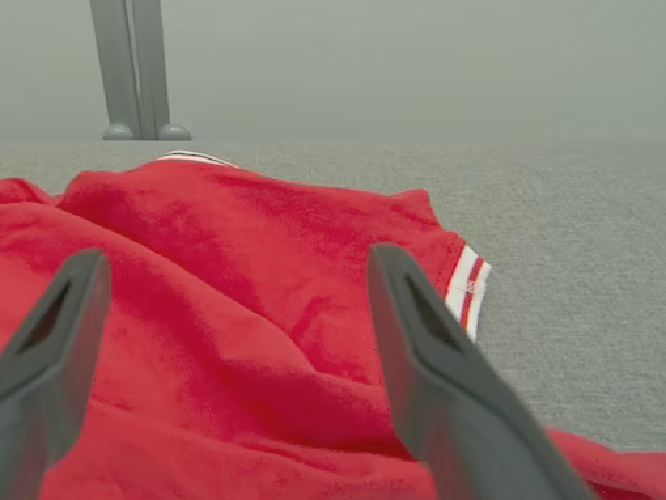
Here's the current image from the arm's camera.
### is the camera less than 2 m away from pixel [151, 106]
yep

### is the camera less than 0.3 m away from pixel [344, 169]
nope

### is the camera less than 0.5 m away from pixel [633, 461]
yep

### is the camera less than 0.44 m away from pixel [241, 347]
yep

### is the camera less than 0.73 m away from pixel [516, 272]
yep

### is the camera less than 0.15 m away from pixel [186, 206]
nope

